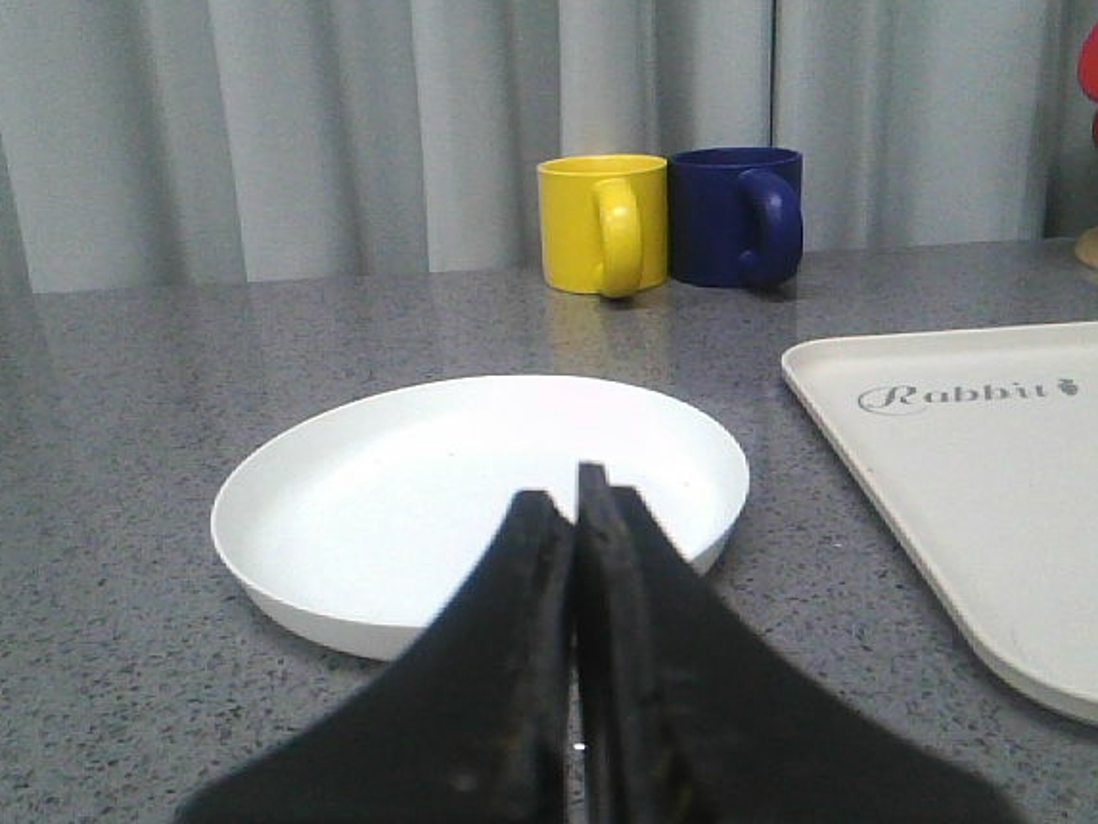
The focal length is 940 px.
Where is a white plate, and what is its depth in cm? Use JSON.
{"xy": [359, 518], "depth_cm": 35.0}
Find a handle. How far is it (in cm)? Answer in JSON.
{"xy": [771, 263], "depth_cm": 58.6}
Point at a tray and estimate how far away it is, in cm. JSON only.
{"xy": [1014, 451], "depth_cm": 37.0}
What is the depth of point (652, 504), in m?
0.347
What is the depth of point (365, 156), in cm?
70.7
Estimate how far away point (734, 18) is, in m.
0.652
